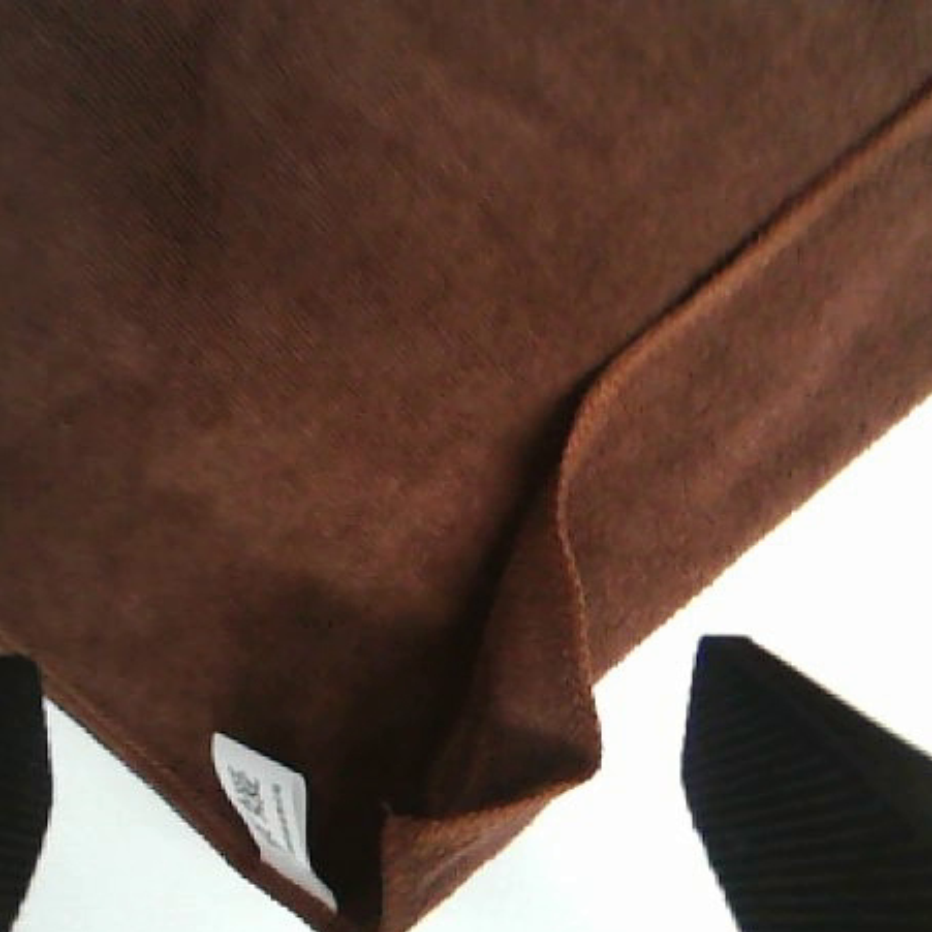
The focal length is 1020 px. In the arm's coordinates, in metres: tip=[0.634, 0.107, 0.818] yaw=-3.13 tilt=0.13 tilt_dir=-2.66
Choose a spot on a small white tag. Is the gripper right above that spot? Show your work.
Small white tag: pixel (269, 817)
Going straight down, the gripper lands at: (300, 482)
Error right in the picture ≈ -0.007 m
Error up in the picture ≈ -0.066 m
Picture right, in the arm's axes = (cos(yaw), sin(yaw)) = (cos(-3.13), sin(-3.13)) = (-1.000, -0.012)
Picture up, in the arm's axes = (-sin(yaw), cos(yaw)) = (0.012, -1.000)
Move = error right × picture right + error up × picture up = -0.007 × (-1.000, -0.012) + (-0.066) × (0.012, -1.000) = (0.006, 0.066) m
Goal = tip + move = (0.634, 0.107) + (0.006, 0.066) = (0.640, 0.173) m
Length of the move = √(0.006² + 0.066²) = 0.066 m
Lined up (within 0.02 m)? 0.066 ≥ 0.02, so no
